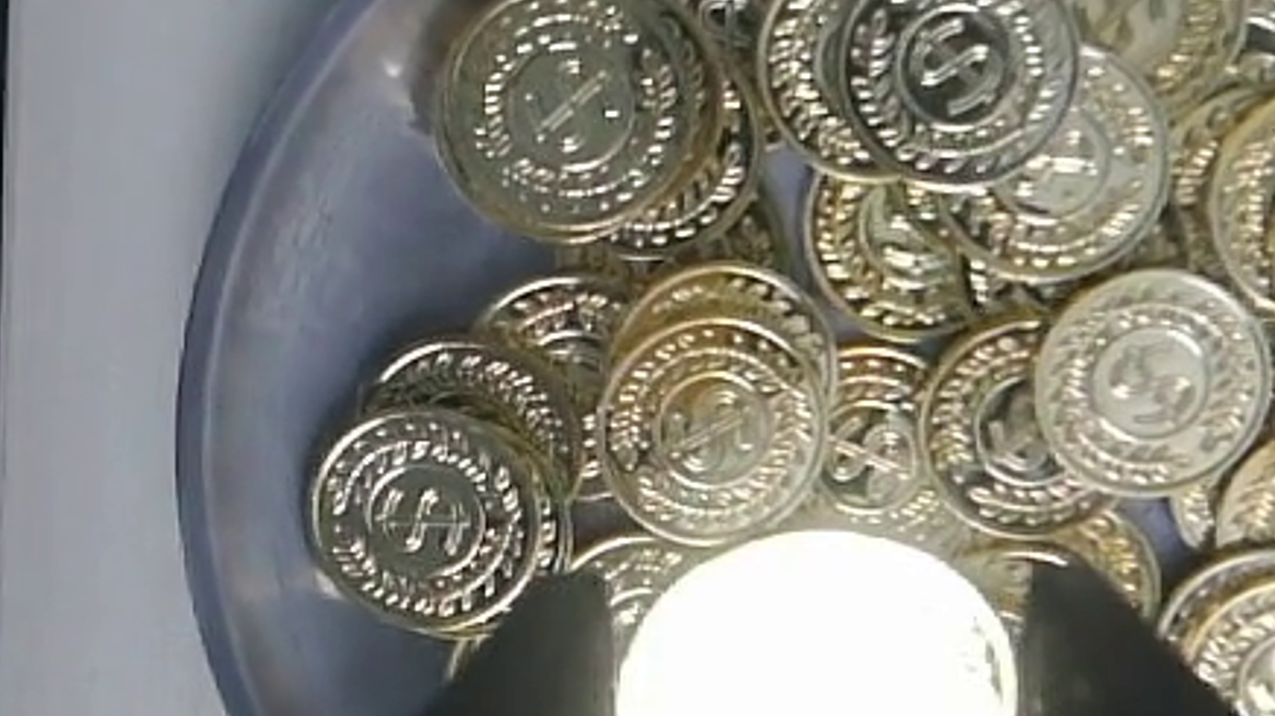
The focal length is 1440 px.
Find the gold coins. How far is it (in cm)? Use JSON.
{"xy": [1147, 372], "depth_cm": 21.0}
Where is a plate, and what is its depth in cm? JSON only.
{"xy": [299, 238], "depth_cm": 20.6}
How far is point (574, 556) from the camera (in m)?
0.214
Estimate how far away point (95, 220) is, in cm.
21.1
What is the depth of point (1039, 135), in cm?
20.4
